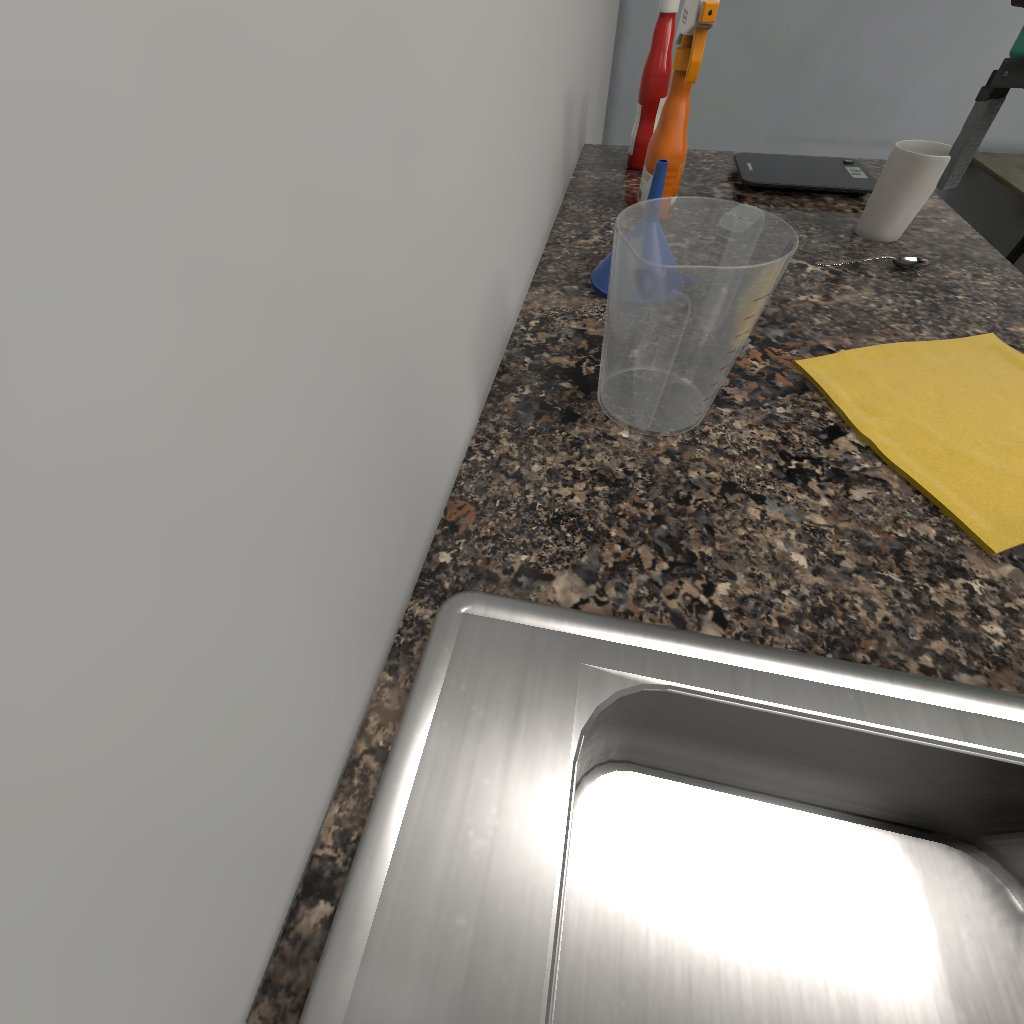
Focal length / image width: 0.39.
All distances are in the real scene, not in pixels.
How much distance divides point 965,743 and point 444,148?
0.423m

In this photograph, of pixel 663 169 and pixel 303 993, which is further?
pixel 663 169

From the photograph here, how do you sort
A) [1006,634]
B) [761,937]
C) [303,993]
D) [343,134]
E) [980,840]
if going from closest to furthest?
[343,134]
[303,993]
[1006,634]
[761,937]
[980,840]

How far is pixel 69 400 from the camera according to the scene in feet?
0.269

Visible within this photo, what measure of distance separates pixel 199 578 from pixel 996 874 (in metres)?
0.566

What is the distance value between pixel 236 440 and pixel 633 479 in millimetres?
288

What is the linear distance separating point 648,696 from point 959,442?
36.1 centimetres

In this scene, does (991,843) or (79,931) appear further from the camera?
(991,843)

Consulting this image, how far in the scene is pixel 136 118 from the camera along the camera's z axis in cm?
8.5

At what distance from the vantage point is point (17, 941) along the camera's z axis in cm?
8.8

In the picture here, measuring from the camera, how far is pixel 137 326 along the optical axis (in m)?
0.092

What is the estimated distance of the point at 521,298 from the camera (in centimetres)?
51.7

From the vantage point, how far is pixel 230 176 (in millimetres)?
108

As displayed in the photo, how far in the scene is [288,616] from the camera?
16.1cm

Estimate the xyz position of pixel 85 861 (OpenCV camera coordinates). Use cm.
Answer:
(-9.8, 8.0, 10.0)

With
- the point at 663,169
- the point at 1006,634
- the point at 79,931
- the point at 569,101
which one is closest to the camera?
the point at 79,931

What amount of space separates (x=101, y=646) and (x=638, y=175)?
1014mm

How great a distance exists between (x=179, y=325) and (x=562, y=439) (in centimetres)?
30.5

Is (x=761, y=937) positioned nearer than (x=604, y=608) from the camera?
No

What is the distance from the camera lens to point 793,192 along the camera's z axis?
0.746 metres

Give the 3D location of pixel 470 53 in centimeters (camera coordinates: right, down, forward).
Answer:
(-2.3, -25.8, 24.5)

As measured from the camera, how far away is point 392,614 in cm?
26.7

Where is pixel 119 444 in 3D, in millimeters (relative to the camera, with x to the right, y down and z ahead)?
(-83, -14, 92)
